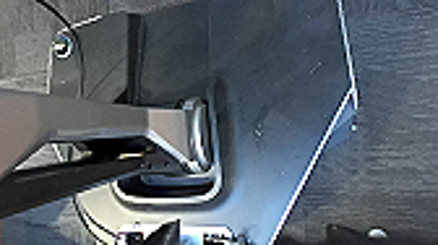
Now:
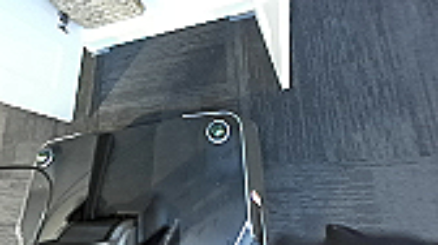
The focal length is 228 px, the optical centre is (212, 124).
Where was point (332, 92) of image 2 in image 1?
out of view
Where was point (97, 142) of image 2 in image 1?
[128, 23]
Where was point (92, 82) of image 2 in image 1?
out of view
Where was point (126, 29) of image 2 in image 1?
out of view
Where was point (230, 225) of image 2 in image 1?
[326, 97]
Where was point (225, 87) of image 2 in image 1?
out of view
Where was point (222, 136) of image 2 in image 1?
out of view
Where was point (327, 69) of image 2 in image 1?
out of view
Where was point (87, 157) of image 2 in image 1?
[118, 41]
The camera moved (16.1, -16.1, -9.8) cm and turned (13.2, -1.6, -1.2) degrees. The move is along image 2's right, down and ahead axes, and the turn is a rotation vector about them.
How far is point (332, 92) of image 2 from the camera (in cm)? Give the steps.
Match in image 1: out of view, so can't triangulate
Estimated depth ≈ 74.9 cm
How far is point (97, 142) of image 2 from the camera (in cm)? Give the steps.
Match in image 1: (128, 23)
Lens distortion: small
With the camera's turn undone = (128, 23) rotated by (-13.2, 1.6, 1.2) degrees = (142, 80)
Parallax in y = 80 - 142 = -62 px
Pixels from centre = 80 - 124 = -44 px
Depth = (focal length · move down - pixels from centre · move ahead) / parallax = (228 · (-16.1) - (-44) · (-9.8)) / (-62) = (-3670.8 - 431.2) / (-62) = -4102 / (-62) = 66.2 cm
